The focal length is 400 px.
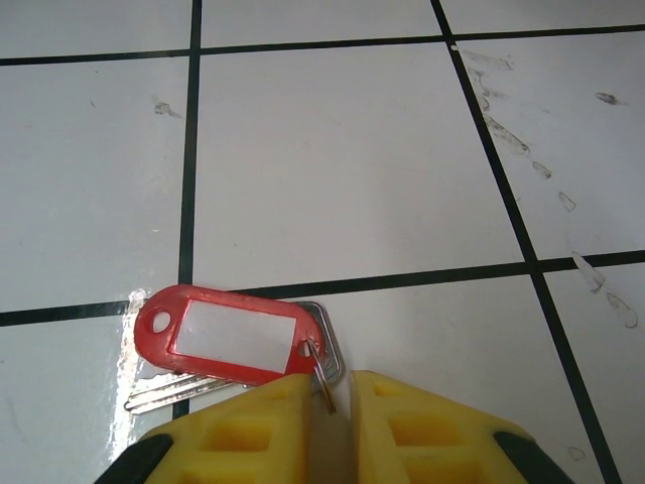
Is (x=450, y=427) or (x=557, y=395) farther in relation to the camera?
(x=557, y=395)

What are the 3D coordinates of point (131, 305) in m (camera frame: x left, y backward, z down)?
(0.052, -0.108, 0.016)

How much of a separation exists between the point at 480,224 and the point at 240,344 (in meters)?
0.079

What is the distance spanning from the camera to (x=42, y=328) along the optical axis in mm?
104

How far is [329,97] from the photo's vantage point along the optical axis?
0.143 metres

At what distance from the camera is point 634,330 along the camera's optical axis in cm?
10.8

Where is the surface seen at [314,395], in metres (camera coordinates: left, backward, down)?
(0.002, -0.099, 0.037)

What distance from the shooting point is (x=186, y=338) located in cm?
10.2

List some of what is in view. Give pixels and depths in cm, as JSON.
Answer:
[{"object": "keys", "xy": [181, 389], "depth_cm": 9.9}, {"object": "tiles", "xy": [504, 132], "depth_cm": 13.8}]

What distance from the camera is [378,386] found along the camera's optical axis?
0.081m

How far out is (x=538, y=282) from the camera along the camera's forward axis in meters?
0.113

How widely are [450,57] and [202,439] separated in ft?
0.504

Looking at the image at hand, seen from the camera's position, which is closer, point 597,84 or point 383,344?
point 383,344

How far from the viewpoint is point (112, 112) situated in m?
0.137

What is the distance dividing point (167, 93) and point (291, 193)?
0.062 m

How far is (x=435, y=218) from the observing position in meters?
0.122

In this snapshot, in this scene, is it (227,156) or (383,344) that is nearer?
(383,344)

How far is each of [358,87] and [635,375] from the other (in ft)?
0.400
